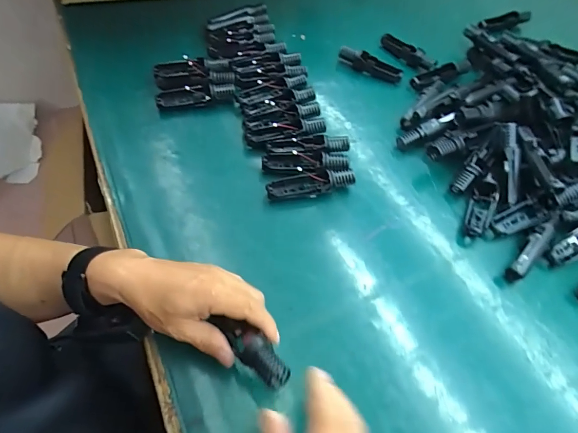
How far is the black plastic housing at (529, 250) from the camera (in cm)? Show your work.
Opposite edges: (554, 221), (506, 281)
True span ≈ 9.9 cm
Span in pixels = √((554 − 506)² + (281 − 221)²) = 77 px
Focal length ≈ 370 px
Distance = focal length × true span / span in pixels = 370 × 9.9 / 77 = 47.6 cm
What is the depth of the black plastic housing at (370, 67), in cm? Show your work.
Opposite edges: (339, 50), (400, 80)
True span ≈ 12.5 cm
Span in pixels = √((400 − 339)² + (80 − 50)²) = 68 px
Distance = focal length × true span / span in pixels = 370 × 12.5 / 68 = 68.0 cm
